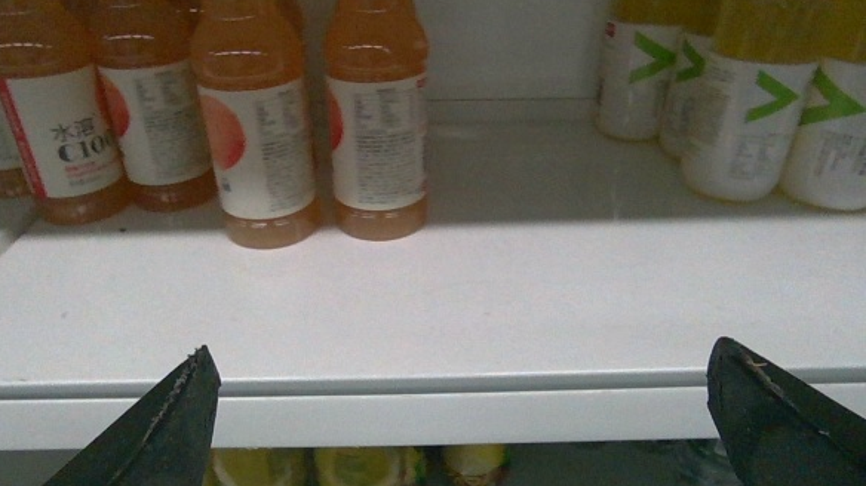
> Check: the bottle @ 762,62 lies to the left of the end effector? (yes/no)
no
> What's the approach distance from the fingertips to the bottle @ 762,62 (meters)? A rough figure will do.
0.31 meters
